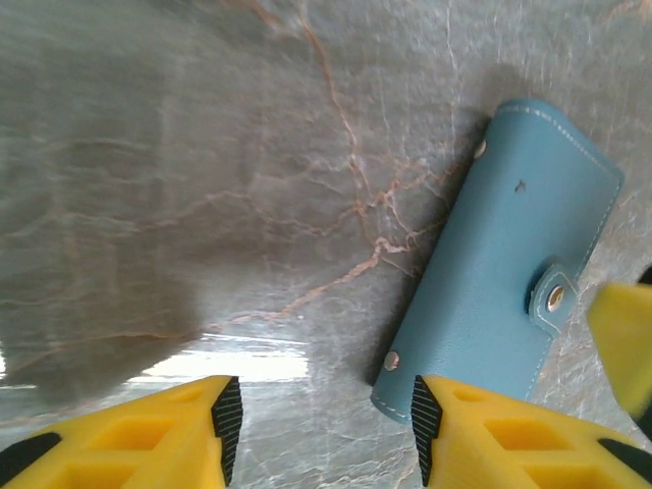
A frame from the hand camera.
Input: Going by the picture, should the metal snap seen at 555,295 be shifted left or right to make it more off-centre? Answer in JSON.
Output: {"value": "right"}
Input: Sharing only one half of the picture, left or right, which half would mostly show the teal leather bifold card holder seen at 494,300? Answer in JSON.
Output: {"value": "right"}
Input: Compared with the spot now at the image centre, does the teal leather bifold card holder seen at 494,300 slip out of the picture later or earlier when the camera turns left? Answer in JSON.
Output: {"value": "earlier"}
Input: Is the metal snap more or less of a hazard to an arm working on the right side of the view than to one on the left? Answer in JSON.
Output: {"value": "more"}
